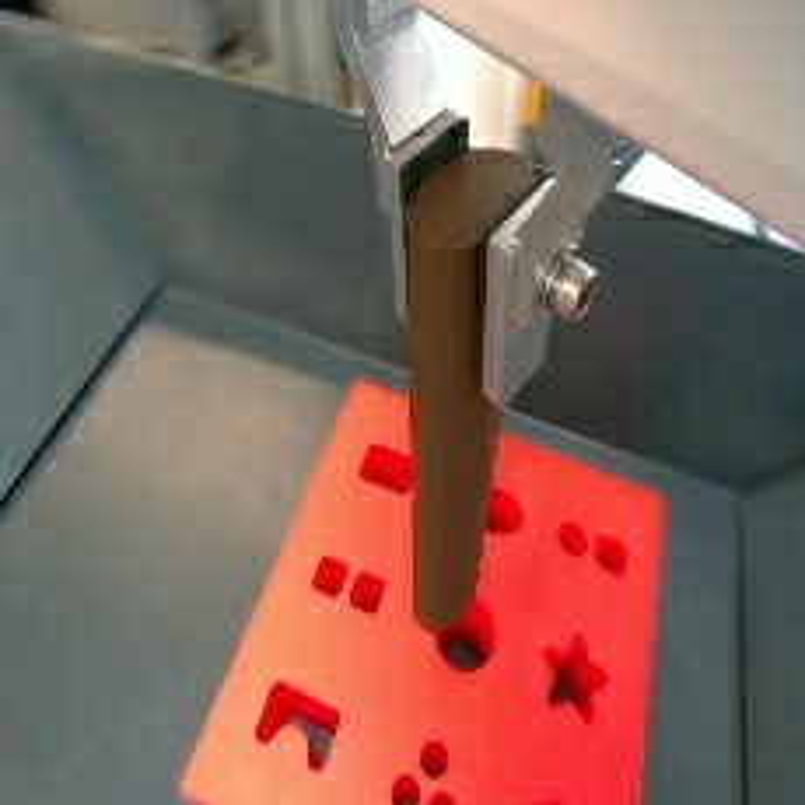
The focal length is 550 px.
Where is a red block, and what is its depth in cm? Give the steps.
Position in the image: (376, 750)
Edges: (261, 599), (641, 742)
Span in pixels = sqrt((641 - 261)**2 + (742 - 599)**2) = 406 px
Physical span ~ 22.7 cm
Distance from the camera = focal length * physical span / span in pixels = 550 * 22.7 / 406 = 30.8 cm
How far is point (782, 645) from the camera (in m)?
0.357
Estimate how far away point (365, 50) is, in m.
0.115
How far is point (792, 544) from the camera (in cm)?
38.5
